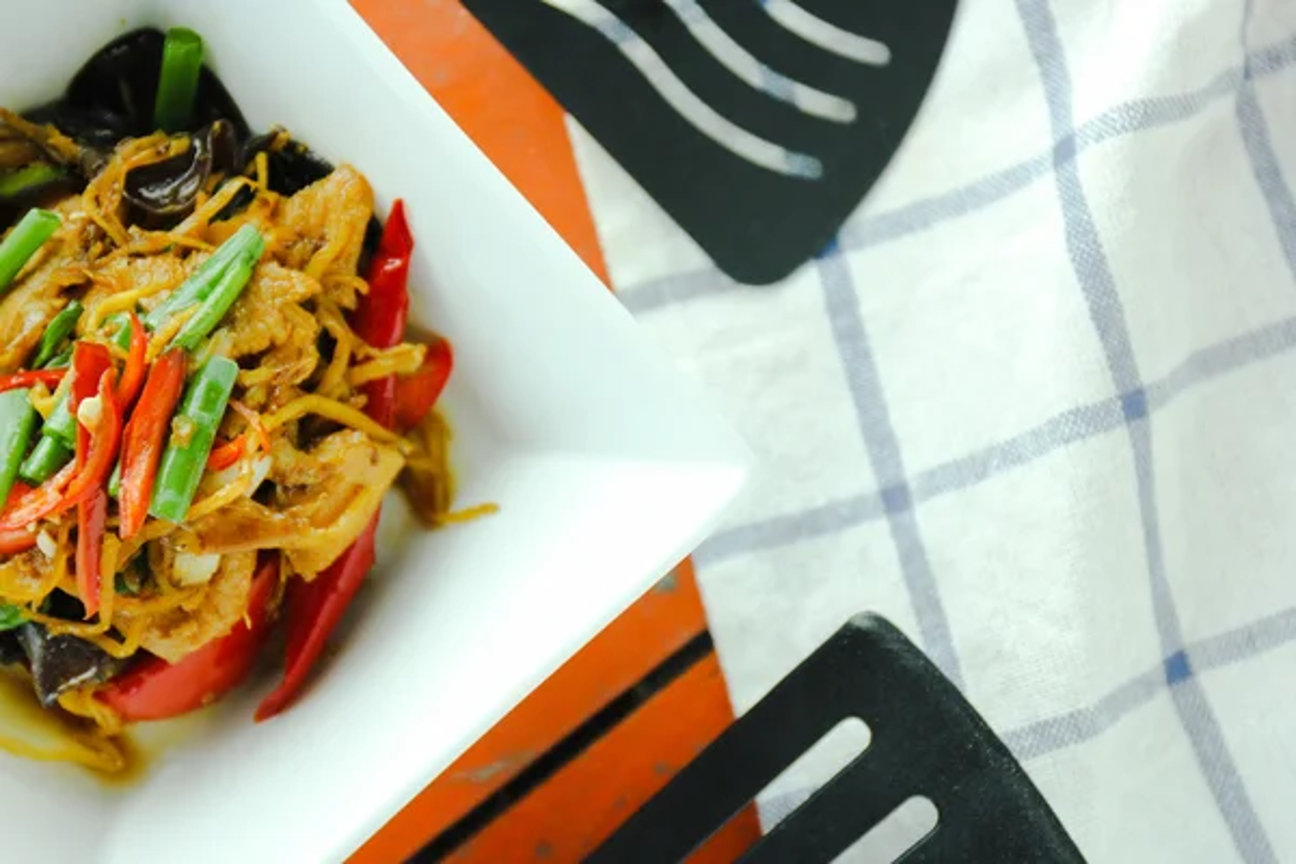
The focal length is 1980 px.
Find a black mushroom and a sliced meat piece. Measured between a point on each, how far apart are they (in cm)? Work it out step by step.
Black mushroom: at (130, 96), depth: about 44.7 cm
Sliced meat piece: at (309, 504), depth: about 43.1 cm
Gap across the image: about 10.1 cm
Depth gap = 44.7 - 43.1 = 1.6 cm
Straight-line distance = sqrt(gap across the image^2 + depth gap^2) = sqrt(10.1^2 + 1.6^2) = 10.2 cm
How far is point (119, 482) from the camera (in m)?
0.407
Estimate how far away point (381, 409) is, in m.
0.452
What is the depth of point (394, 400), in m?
0.454
